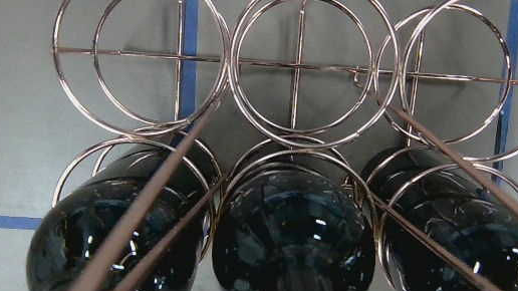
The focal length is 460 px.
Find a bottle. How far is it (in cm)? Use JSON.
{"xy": [293, 243], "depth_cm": 17.8}
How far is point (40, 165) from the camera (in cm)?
35.1
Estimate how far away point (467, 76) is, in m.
0.343
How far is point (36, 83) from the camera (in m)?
0.341
